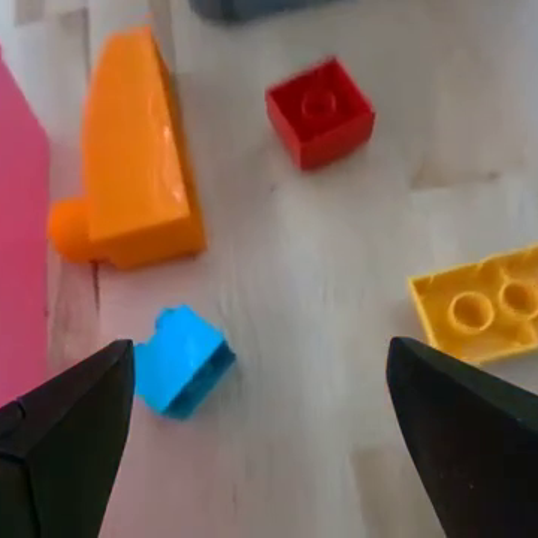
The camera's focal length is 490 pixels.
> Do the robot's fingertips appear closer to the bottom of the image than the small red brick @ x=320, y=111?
Yes.
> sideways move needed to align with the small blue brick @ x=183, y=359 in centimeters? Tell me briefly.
Just about 2.2 cm left.
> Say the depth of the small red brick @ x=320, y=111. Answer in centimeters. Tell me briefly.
Its depth is about 18.8 cm.
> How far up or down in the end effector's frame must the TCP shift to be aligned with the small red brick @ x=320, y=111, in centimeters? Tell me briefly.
Go 5.1 cm up.
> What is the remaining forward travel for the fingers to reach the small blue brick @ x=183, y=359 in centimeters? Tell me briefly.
3.9 cm from the fingertips.
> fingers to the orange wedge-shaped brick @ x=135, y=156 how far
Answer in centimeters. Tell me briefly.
Roughly 10.5 cm.
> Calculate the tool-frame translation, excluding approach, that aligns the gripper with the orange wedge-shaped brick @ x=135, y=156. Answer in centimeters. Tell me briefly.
Shift 4.3 cm left and 3.5 cm up.
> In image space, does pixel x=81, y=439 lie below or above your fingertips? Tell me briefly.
In the camera image, pixel x=81, y=439 is below the fingertips.
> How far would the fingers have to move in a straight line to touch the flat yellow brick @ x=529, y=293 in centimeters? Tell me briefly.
About 9.8 cm.
